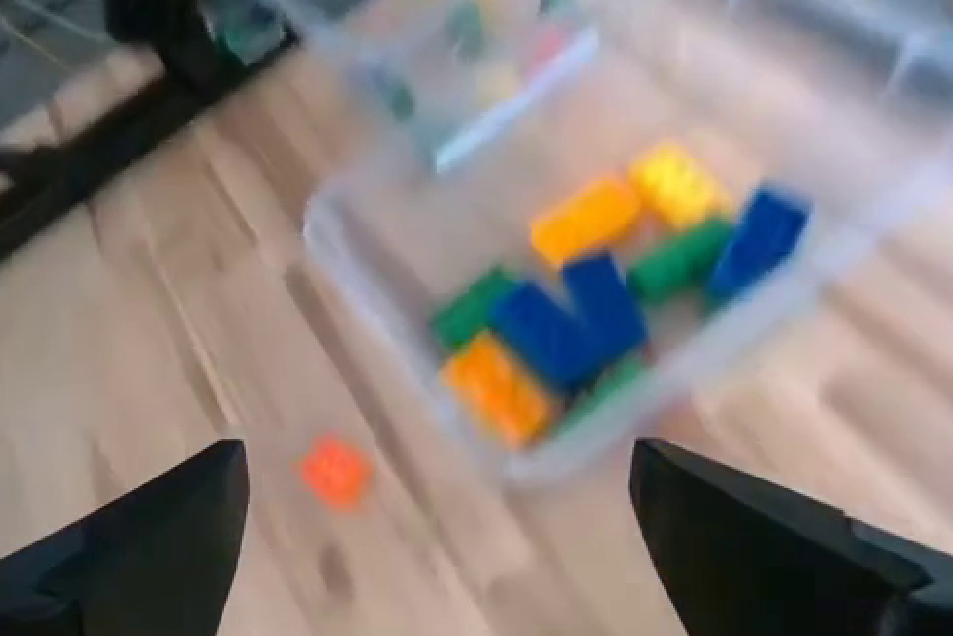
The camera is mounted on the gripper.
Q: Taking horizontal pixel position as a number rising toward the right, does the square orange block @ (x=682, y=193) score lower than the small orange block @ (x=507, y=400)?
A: no
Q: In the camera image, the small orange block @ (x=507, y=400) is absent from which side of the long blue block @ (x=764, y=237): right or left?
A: right
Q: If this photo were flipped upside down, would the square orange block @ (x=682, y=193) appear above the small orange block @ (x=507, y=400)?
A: no
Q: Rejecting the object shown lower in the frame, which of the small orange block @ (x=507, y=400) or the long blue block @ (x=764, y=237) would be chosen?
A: the long blue block
